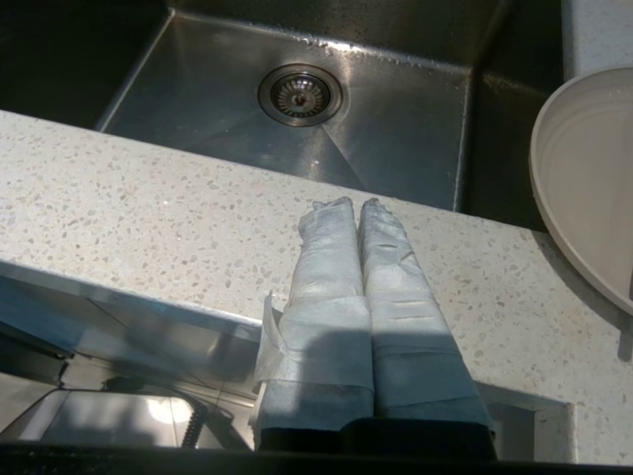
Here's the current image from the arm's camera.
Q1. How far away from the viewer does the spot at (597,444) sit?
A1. 8.7 inches

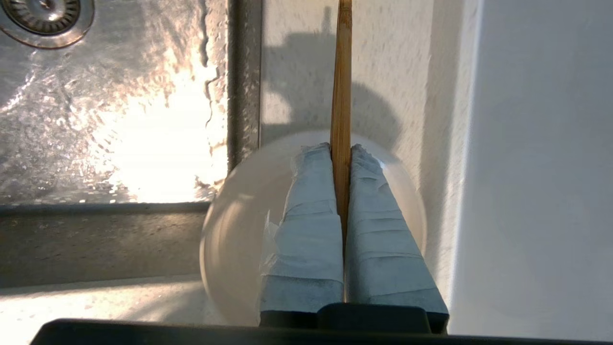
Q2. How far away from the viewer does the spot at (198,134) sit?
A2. 17.8 inches

